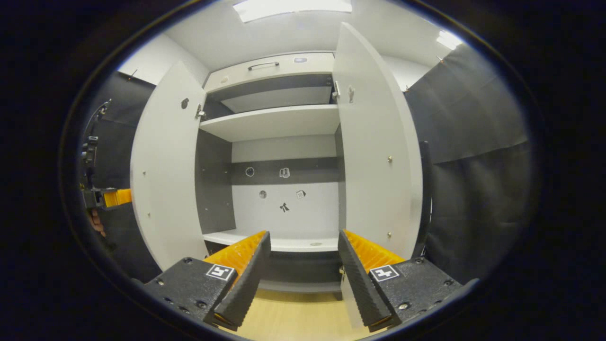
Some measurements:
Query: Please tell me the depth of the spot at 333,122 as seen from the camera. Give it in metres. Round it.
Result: 0.45 metres.
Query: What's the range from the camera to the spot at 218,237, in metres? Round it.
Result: 0.41 metres.
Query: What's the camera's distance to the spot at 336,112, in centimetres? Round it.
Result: 38 centimetres.
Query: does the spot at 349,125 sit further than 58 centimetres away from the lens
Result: No.
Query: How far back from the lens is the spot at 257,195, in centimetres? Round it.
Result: 62 centimetres.
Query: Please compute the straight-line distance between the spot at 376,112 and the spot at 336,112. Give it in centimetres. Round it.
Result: 25 centimetres.
